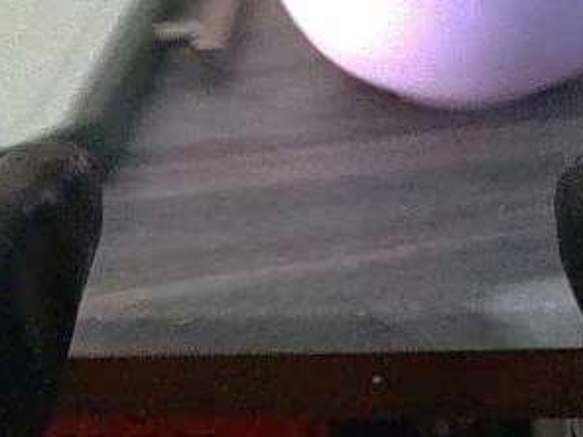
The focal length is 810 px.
What's the distance to the surface at (538, 353) from the camera position? 207 mm
Depth reading at the surface at (568, 123)? 251 mm
What's the distance to the surface at (367, 144) from the camera position? 256 mm
I'd like the distance from the camera to the surface at (105, 89). 266 mm
The surface at (453, 380) or the surface at (566, 180), which one's closer? the surface at (566, 180)
From the camera, how far is the surface at (292, 270)? 215 mm
Roughly how far is the surface at (453, 380) from the surface at (367, 144) in the actual scene? 79 mm
What's the distance between the surface at (566, 180) and the surface at (568, 123)? 162 mm
